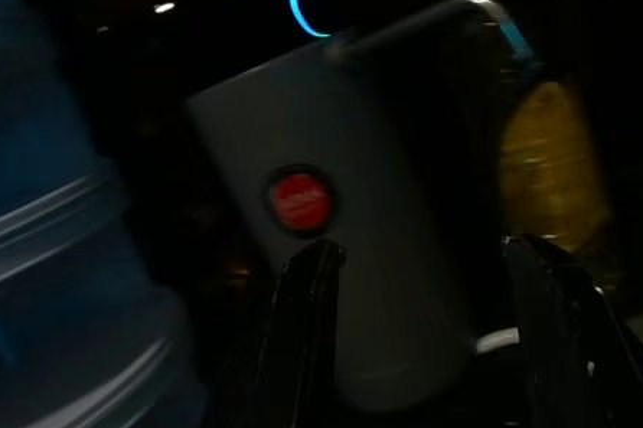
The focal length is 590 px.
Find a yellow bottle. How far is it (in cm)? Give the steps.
Pixel: (551, 169)
Endpoints: (504, 205), (599, 179)
Size in pixels = √((599 - 504)² + (205 - 179)²) = 98 px
Actual size ≈ 7.1 cm
Distance = focal length × actual size / size in pixels = 590 × 7.1 / 98 = 42.7 cm
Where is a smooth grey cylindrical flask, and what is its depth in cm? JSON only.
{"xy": [391, 262], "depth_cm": 36.5}
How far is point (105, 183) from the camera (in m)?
0.337
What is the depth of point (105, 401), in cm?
29.7
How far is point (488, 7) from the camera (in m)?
0.280
